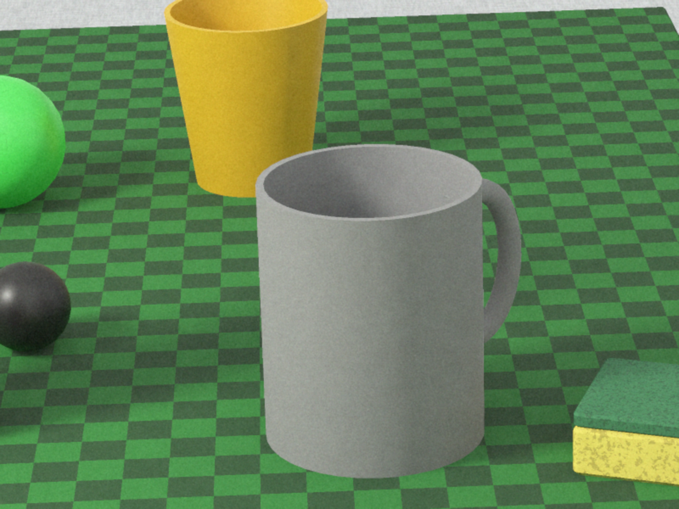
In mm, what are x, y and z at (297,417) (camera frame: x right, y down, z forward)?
(-17, 65, 1079)

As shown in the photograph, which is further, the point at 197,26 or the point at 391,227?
the point at 197,26

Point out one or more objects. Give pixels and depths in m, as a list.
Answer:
- mug [378, 306]: 1.049 m
- cup [246, 84]: 1.351 m

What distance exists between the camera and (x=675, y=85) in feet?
5.033

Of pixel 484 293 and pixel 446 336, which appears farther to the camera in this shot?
pixel 484 293

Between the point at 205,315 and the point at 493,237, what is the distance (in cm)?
16.2

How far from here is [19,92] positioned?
1351 mm

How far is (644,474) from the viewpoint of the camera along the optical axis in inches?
41.79

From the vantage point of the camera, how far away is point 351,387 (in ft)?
3.484

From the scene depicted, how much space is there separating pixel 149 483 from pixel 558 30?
641 millimetres

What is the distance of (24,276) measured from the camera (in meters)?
1.186

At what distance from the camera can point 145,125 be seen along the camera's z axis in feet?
4.900

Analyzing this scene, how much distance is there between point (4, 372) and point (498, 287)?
0.220 metres

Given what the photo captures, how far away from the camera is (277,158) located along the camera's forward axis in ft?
4.510

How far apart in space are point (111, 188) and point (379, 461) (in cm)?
37.2

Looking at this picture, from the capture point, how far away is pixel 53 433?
1.124 metres

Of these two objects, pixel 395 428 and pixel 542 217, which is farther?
pixel 542 217

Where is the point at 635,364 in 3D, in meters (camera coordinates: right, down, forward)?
(0.120, 0.045, 1.105)
